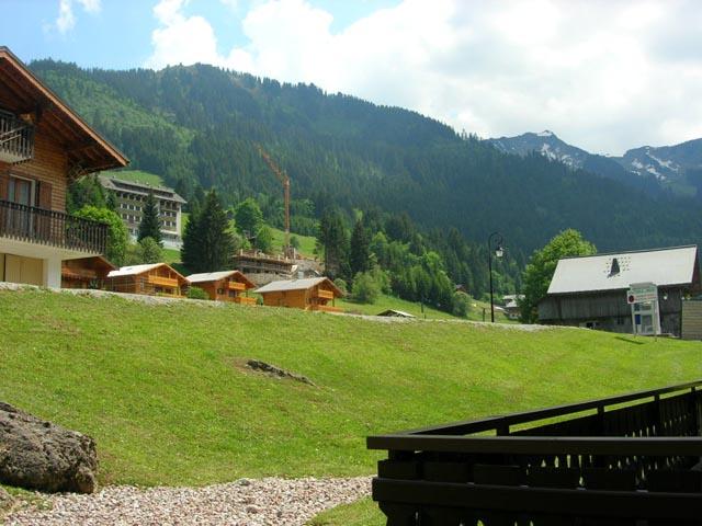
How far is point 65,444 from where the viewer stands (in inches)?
510

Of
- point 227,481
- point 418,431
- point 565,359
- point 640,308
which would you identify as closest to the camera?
point 418,431

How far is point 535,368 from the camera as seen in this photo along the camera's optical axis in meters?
37.9

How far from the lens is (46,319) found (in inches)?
995

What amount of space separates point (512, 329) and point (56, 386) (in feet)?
112

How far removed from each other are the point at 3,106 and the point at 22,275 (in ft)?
26.0

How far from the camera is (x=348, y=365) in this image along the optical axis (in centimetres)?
2930

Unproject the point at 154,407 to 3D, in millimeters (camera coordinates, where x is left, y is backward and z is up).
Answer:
(4990, -19250, -3656)

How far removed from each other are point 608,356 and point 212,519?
38238 millimetres

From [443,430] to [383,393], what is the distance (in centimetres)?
2081

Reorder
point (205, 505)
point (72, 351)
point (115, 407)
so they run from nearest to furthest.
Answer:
point (205, 505)
point (115, 407)
point (72, 351)

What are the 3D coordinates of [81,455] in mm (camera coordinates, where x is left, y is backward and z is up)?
(4606, -12992, -3293)

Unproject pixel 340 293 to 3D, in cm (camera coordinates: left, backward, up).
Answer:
(99, -7219, -287)

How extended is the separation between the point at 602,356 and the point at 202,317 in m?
25.4

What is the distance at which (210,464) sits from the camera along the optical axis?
53.3ft

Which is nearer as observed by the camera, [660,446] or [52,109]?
[660,446]

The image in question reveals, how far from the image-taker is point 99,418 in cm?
1731

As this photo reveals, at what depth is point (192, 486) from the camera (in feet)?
47.0

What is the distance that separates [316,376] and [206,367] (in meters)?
4.39

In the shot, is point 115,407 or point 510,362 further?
point 510,362

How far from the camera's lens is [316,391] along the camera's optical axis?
24641mm

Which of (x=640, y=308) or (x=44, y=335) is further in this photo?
(x=640, y=308)

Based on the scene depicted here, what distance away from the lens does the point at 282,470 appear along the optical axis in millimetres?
16328
